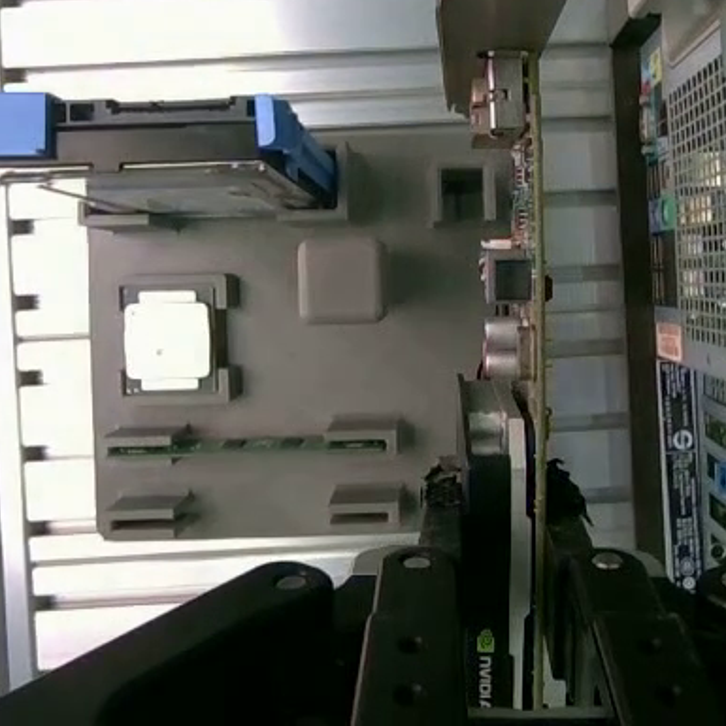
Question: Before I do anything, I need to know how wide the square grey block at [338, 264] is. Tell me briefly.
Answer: My estimate is 2.8 cm.

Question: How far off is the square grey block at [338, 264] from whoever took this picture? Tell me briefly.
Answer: About 25.1 cm.

